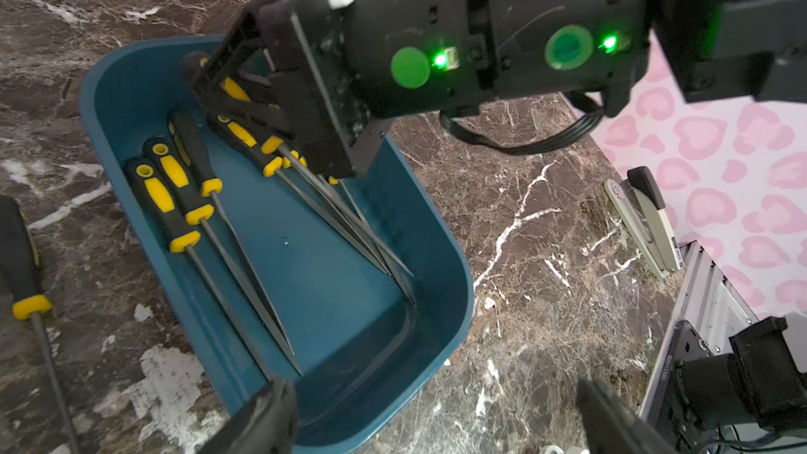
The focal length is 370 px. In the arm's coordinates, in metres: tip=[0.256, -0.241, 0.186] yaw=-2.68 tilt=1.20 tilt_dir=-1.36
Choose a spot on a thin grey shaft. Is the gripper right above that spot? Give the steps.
Thin grey shaft: pixel (35, 316)
Spot straight below the gripper: (273, 451)
Offset right in the image ≈ -0.130 m
Offset up in the image ≈ 0.049 m
Image right, in the arm's axes = (cos(yaw), sin(yaw)) = (cos(-2.68), sin(-2.68)) = (-0.895, -0.445)
Image up, in the arm's axes = (-sin(yaw), cos(yaw)) = (0.445, -0.895)
Move = offset right · image right + offset up · image up = -0.130 · (-0.895, -0.445) + 0.049 · (0.445, -0.895) = (0.138, 0.014) m
Target = tip + move = (0.256, -0.241) + (0.138, 0.014) = (0.394, -0.227) m
Distance to move = √(0.138² + 0.014²) = 0.139 m
Lined up (within 0.02 m)? 0.139 ≥ 0.02, so no
